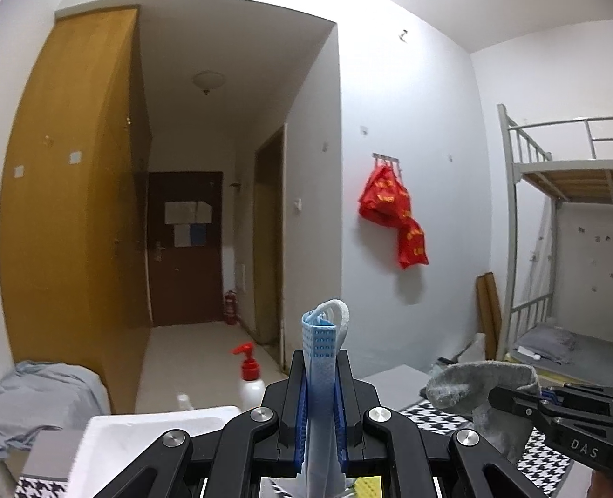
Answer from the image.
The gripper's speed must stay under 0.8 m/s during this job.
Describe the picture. A gripper holds a folded blue item over a table in a dorm-like room with a tall wooden cabinet, a dark door, hanging red bags and a bunk bed.
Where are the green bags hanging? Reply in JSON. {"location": "on wall hooks", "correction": "the hanging bags are red, not green"}
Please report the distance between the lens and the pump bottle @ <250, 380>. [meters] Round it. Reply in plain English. The camera is 0.4m from the pump bottle @ <250, 380>.
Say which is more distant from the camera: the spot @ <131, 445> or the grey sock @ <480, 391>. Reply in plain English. Farther: the spot @ <131, 445>
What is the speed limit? The gripper must stay under 0.8 m/s.
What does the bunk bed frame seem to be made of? Grey painted metal
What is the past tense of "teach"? The past tense of "teach" is "taught".
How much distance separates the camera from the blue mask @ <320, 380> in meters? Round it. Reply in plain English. It's roughly 0.1m from the lens.
